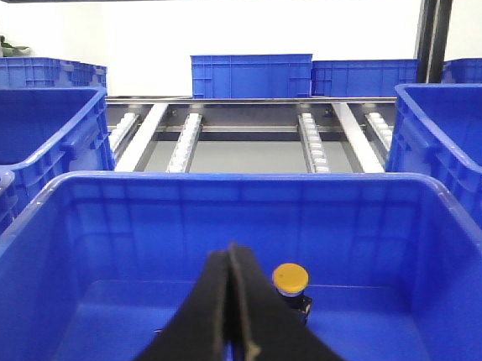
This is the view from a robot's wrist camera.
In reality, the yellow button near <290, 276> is 1.5 in wide.
